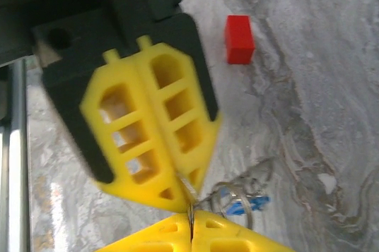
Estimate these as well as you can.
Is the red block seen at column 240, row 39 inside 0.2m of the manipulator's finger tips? No
